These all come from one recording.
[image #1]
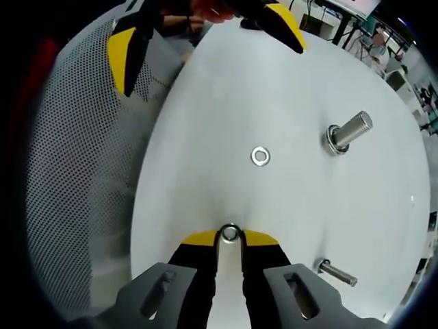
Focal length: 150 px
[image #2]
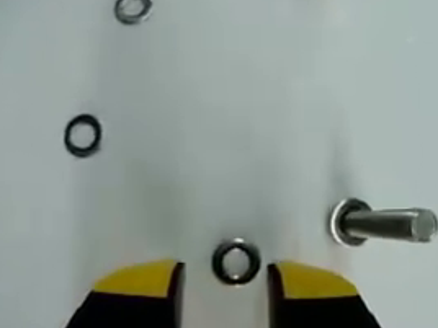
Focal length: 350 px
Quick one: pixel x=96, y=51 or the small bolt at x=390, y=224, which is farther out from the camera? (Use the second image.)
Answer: pixel x=96, y=51
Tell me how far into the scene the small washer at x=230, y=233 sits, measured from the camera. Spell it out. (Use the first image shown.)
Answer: one hundred twenty millimetres
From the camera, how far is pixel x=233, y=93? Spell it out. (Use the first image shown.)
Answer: one hundred fifty-nine millimetres
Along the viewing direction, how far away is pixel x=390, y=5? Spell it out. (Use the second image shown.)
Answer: one hundred forty-eight millimetres
